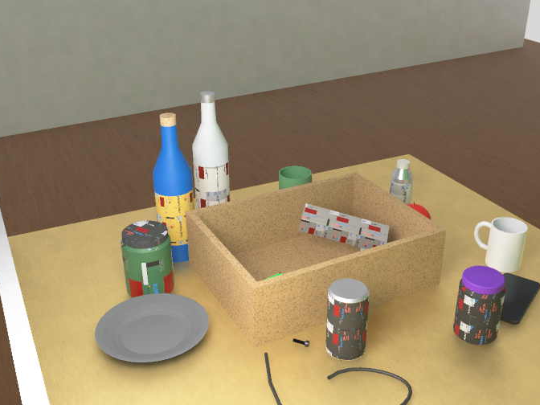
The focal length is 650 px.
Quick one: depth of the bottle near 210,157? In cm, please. approximately 138.7 centimeters
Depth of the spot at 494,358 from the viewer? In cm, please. approximately 106.1 centimeters
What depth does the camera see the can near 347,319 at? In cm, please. approximately 102.0 centimeters
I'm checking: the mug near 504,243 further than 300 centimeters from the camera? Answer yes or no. no
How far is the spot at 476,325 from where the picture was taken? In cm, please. approximately 107.0 centimeters
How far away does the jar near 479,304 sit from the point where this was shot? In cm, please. approximately 105.1 centimeters
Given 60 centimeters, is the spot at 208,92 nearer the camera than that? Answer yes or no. no
